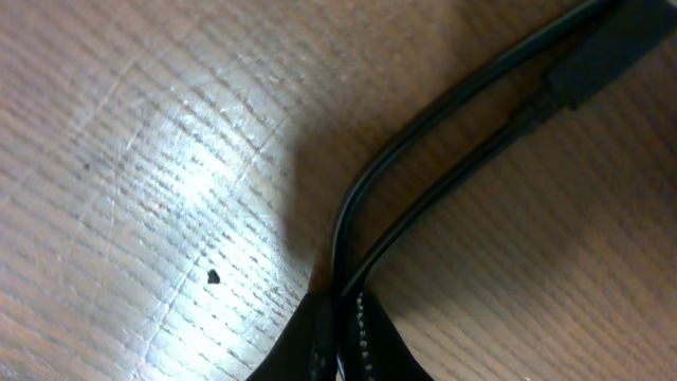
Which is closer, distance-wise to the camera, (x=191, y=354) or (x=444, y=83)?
(x=444, y=83)

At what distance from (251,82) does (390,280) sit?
0.200 feet

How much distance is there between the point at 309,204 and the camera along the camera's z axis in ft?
0.280

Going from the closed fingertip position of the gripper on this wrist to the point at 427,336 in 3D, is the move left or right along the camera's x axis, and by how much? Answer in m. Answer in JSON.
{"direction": "right", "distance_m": 0.026}

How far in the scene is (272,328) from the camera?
0.328ft

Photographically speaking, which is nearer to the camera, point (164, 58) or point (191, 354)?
point (164, 58)

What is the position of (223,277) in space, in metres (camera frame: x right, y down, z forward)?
(-0.032, 0.024, 0.094)

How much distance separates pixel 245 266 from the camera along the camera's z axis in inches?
3.63

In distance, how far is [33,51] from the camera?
7.3 centimetres

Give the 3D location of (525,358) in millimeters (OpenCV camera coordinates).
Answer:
(55, 50, 102)

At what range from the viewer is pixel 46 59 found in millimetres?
74

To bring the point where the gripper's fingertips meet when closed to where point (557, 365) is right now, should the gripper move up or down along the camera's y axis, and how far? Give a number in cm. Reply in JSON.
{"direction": "down", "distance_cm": 1.9}

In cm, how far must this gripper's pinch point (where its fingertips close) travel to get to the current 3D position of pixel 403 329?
2.0

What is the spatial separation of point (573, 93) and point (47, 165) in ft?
0.397

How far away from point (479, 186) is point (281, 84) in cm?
5.2

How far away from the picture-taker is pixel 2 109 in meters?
0.078

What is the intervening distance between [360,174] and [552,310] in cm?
6.8

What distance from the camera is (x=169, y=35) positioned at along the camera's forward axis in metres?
0.072

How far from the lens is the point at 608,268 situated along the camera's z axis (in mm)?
90

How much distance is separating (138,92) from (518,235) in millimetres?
97

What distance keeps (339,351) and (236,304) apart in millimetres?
32

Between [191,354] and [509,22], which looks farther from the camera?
[191,354]

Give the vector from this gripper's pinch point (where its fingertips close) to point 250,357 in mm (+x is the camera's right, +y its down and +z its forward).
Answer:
(-27, 17, 9)

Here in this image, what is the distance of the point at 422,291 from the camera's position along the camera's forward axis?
3.70 inches

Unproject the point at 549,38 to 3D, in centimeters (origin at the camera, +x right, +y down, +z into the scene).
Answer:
(4.3, -3.1, 7.0)
